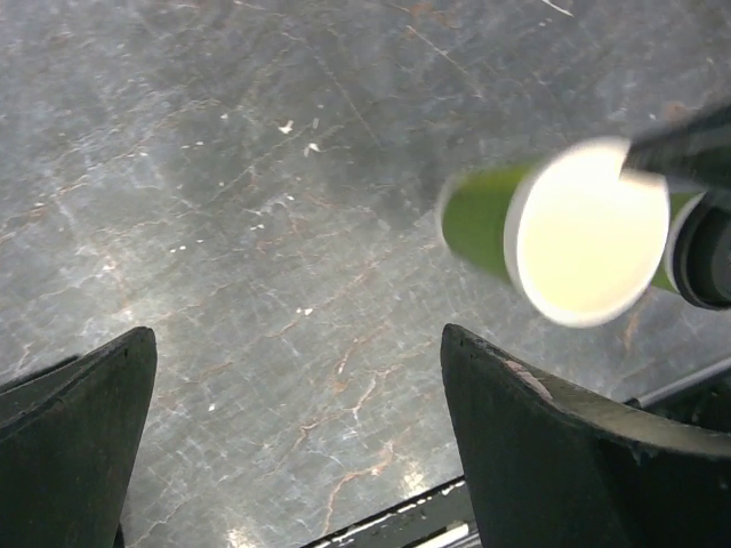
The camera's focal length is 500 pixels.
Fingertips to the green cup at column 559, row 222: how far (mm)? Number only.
158
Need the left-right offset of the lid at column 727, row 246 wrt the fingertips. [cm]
28.7 right
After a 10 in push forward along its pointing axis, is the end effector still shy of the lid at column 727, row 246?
No.
